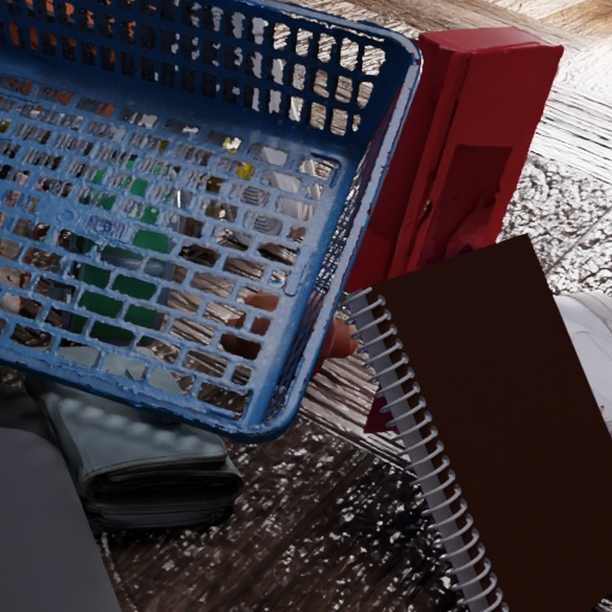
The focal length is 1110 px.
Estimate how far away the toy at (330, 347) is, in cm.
76.9
